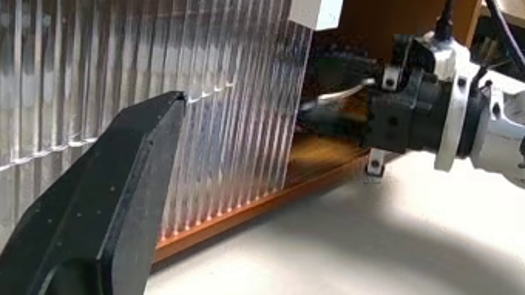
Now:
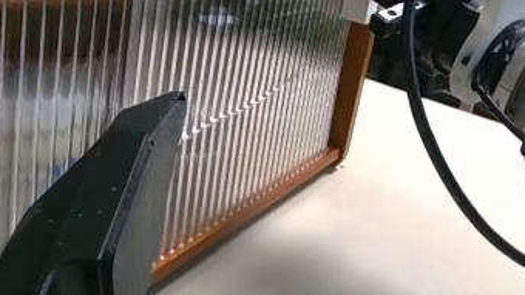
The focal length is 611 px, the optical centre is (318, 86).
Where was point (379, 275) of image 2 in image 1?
[462, 235]
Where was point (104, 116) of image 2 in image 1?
[230, 62]
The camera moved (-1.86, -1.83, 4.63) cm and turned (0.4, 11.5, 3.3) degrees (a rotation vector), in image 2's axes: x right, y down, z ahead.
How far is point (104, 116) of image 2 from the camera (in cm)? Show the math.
Match in image 1: (230, 62)
Lens distortion: small
Without the rotation = (230, 62) rotated by (-0.4, -11.5, -3.3) degrees = (98, 74)
Parallax in y = 74 - 116 = -42 px
Pixels from centre = 74 - 86 = -12 px
Depth = (focal length · move down - pixels from centre · move ahead) / parallax = (611 · (-1.83) - (-12) · 4.63) / (-42) = (-1118.13 - (-55.56)) / (-42) = -1062.57 / (-42) = 25.3 cm
